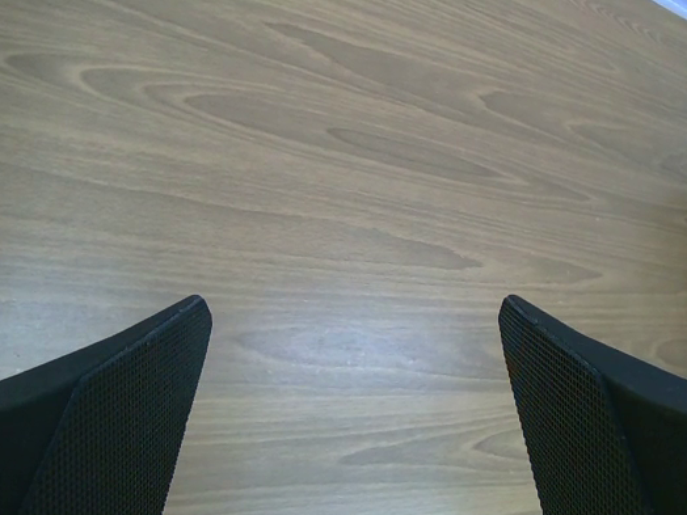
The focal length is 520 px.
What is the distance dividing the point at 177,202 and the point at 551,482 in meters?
0.253

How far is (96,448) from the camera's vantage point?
0.093 meters

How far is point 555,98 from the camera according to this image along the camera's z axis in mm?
477

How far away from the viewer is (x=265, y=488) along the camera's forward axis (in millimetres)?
282

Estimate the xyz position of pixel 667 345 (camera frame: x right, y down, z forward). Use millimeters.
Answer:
(298, 81, 453)

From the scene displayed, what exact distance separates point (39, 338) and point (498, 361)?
28.5 centimetres

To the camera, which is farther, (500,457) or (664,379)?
(500,457)

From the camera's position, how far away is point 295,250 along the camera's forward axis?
325mm

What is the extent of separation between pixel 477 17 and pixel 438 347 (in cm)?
30.9

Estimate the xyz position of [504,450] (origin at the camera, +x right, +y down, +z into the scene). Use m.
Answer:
(0.111, 0.133, 0.351)

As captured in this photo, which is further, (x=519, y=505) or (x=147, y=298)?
(x=519, y=505)

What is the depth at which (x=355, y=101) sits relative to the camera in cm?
37.5

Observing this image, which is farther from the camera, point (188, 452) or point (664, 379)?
point (188, 452)

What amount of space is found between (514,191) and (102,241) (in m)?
0.309

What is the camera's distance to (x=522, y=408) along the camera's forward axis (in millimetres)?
127

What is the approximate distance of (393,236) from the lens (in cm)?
35.8

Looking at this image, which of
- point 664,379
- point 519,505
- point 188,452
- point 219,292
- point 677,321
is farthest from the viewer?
point 677,321

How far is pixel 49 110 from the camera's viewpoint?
11.25 inches

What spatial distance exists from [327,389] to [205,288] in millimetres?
93

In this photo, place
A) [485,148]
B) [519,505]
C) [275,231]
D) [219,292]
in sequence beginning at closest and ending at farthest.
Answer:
[219,292]
[275,231]
[519,505]
[485,148]

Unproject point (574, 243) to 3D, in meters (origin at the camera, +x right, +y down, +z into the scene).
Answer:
(0.202, -0.013, 0.436)

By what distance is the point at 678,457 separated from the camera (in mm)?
61

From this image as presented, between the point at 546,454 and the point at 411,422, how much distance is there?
22.5cm
